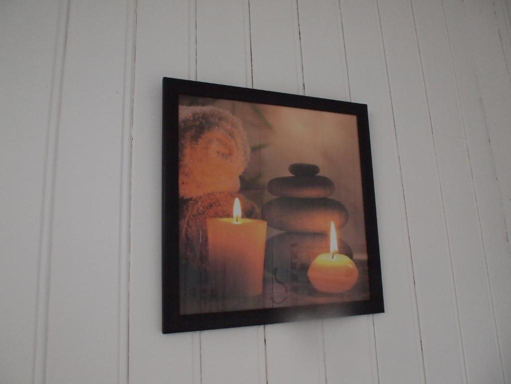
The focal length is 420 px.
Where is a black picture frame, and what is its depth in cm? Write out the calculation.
Position in the image: (173, 212)
Opposite edges: (218, 85), (286, 321)
Apparent size = sqrt((286 - 218)^2 + (321 - 85)^2) = 246 px
Physical size ≈ 35.3 cm
Distance from the camera = focal length * physical size / apparent size = 420 * 35.3 / 246 = 60.3 cm
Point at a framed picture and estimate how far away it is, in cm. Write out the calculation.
Position in the image: (264, 209)
Opposite edges: (235, 88), (293, 319)
Apparent size = sqrt((293 - 235)^2 + (319 - 88)^2) = 238 px
Physical size ≈ 35.2 cm
Distance from the camera = focal length * physical size / apparent size = 420 * 35.2 / 238 = 62.1 cm
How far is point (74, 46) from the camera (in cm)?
59.5
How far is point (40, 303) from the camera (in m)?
0.528
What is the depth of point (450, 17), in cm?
85.8
